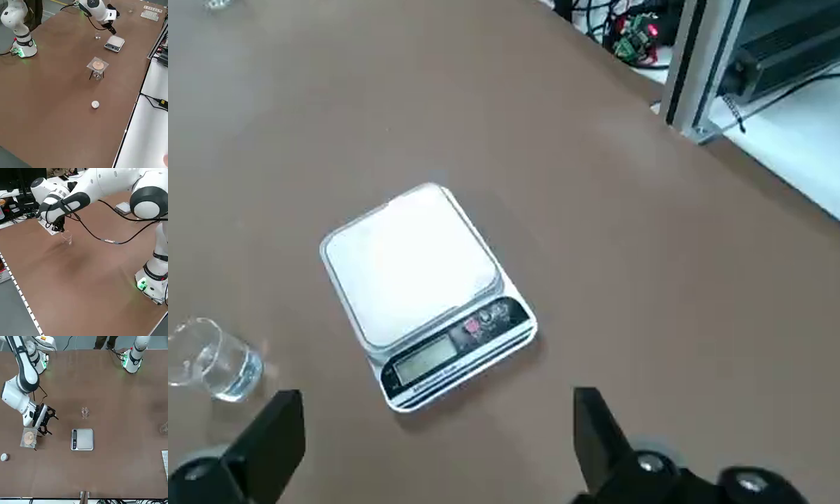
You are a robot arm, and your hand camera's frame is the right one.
Could you tell me the width of the balance at x=423, y=292?
a. 23.0 cm b. 14.3 cm
Answer: b. 14.3 cm
